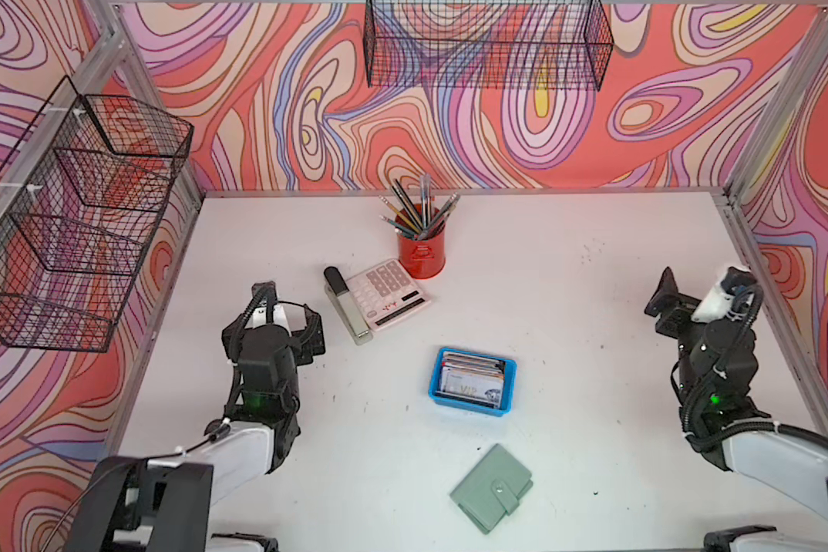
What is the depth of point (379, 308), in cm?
101.6
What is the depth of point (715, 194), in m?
1.275
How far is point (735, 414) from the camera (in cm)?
67.4
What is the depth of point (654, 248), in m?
1.150
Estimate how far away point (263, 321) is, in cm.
76.5
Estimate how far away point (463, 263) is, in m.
1.120
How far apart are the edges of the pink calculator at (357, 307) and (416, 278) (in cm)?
12.3
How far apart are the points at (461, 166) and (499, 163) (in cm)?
8.3
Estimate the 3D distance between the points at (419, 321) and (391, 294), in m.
0.075
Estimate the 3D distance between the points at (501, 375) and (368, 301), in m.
0.278
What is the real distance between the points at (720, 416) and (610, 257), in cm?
49.5
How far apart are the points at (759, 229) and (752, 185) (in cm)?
10.0
